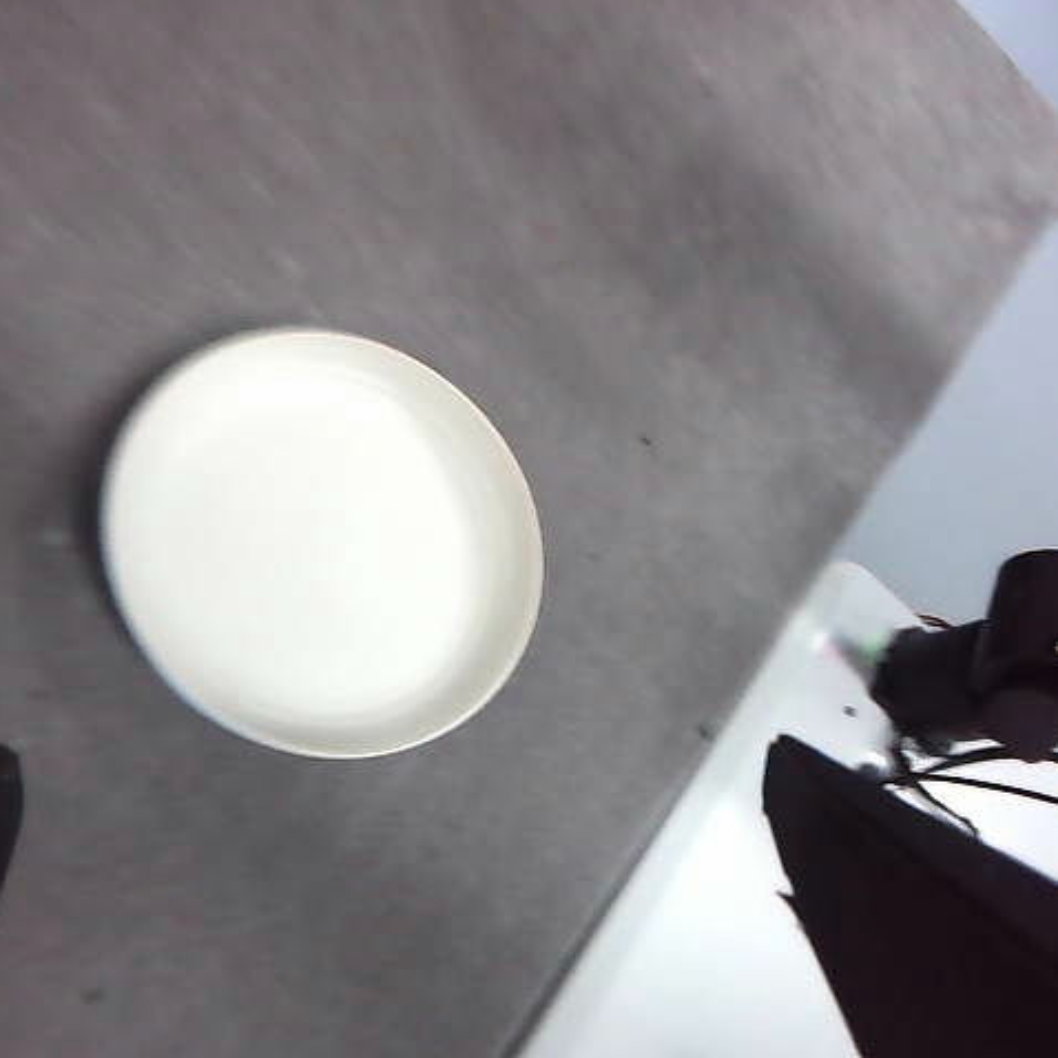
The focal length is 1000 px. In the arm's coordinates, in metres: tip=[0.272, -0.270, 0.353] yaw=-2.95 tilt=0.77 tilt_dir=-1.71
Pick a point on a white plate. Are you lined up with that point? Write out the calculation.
White plate: pixel (319, 516)
Where the gripper would land if lowered straight down: (166, 870)
Error right in the image ≈ 0.058 m
Error up in the image ≈ 0.160 m
Image right, in the arm's axes = (cos(yaw), sin(yaw)) = (cos(-2.95), sin(-2.95)) = (-0.982, -0.190)
Image up, in the arm's axes = (-sin(yaw), cos(yaw)) = (0.190, -0.982)
Move = error right × image right + error up × image up = 0.058 × (-0.982, -0.190) + 0.160 × (0.190, -0.982) = (-0.027, -0.168) m
Goal = tip + move = (0.272, -0.270) + (-0.027, -0.168) = (0.245, -0.438) m
Length of the move = √((-0.027)² + (-0.168)²) = 0.170 m
Lined up (within 0.02 m)? 0.170 ≥ 0.02, so no
